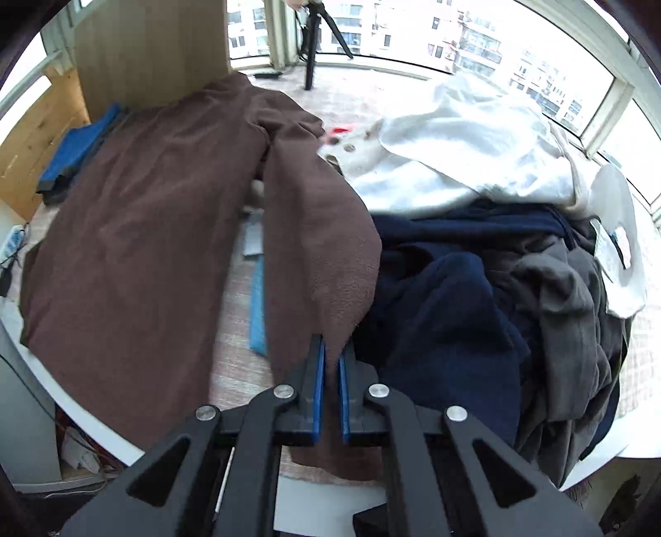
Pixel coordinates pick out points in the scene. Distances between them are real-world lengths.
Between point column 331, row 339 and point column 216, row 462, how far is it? 6.8 cm
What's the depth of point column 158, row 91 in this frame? 38.2 cm
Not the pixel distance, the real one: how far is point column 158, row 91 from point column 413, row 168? 63.3 cm
